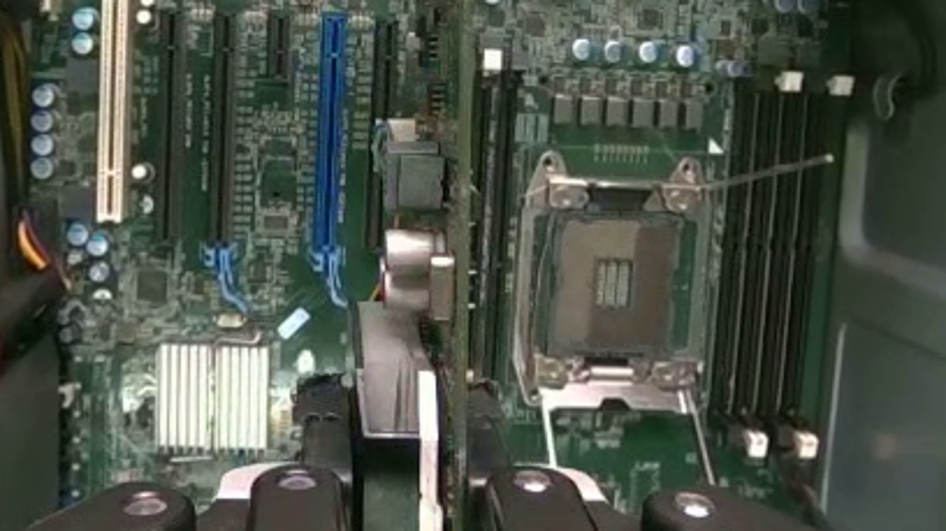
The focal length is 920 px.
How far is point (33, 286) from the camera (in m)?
0.30
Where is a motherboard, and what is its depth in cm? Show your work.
Position in the image: (580, 105)
Edges: (41, 212), (833, 180)
Apparent span = √((833 − 41)² + (212 − 180)²) = 793 px
Physical span ≈ 31.3 cm
Distance = focal length × physical span / apparent span = 920 × 31.3 / 793 = 36.3 cm
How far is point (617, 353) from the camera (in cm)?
36.6
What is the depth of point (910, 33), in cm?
33.1
